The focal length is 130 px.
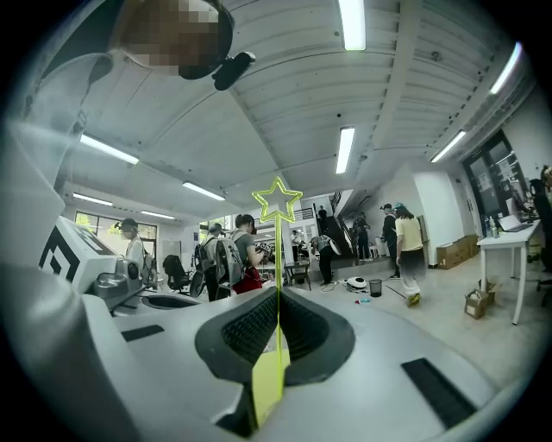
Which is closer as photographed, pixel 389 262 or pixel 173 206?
pixel 389 262

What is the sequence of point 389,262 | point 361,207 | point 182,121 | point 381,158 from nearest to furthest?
point 182,121
point 381,158
point 389,262
point 361,207

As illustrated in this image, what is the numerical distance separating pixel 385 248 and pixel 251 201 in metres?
5.369

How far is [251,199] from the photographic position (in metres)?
4.620

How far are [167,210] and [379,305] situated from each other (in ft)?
21.833

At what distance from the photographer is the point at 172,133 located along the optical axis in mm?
1496

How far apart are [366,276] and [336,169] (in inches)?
121.72

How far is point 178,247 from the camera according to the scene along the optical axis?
5.022 metres

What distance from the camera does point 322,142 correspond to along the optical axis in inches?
89.19

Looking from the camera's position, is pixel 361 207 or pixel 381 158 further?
pixel 361 207

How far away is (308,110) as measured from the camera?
5.169 ft

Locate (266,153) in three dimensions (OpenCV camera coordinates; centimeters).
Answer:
(-20.8, -121.2, 215.9)

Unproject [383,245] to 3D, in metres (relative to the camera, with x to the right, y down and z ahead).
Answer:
(4.024, 0.949, 4.139)

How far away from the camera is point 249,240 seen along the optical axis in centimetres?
122.3

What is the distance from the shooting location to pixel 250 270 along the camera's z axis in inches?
47.29

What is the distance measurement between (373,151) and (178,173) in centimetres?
428.4

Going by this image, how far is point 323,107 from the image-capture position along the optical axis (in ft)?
4.955
